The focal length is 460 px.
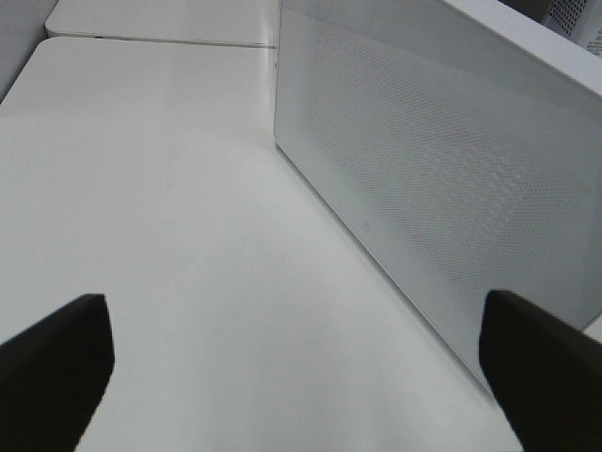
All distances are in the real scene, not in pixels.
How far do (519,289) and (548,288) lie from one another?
20 mm

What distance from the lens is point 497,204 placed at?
27.6 cm

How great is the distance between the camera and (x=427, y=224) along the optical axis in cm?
33.8

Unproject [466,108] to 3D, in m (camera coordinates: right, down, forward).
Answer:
(0.096, -0.056, 0.270)

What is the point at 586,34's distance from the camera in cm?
41.1

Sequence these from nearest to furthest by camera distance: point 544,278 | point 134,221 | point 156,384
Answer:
1. point 544,278
2. point 156,384
3. point 134,221

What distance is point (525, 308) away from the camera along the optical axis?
0.106 metres

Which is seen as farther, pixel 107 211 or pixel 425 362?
pixel 107 211

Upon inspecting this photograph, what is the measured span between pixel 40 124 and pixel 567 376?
569 millimetres

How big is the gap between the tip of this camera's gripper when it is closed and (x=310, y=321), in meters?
0.271

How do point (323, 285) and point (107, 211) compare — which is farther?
point (107, 211)

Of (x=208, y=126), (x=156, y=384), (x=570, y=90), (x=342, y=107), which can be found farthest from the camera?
(x=208, y=126)

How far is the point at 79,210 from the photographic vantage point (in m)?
0.449

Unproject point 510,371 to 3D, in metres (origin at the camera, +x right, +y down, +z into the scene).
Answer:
(0.049, 0.038, 0.108)

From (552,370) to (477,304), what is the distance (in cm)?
24.5

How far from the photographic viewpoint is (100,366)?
113 mm

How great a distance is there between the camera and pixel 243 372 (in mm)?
353

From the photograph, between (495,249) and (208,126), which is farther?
(208,126)

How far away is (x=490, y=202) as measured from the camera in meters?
0.280

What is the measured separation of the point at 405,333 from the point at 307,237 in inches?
4.89

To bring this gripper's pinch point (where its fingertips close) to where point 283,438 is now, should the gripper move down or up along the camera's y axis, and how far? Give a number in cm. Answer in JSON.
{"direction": "down", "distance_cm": 12.9}

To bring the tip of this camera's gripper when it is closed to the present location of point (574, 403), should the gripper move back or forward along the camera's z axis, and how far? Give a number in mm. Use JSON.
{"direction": "back", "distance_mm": 35}

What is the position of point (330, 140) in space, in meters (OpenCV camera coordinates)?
(0.028, -0.058, 0.414)

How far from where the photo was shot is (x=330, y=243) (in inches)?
17.23

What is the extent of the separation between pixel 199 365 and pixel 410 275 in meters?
0.183

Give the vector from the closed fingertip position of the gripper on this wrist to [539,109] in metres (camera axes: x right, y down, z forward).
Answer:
(0.119, -0.079, 0.111)

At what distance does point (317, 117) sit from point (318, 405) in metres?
0.238
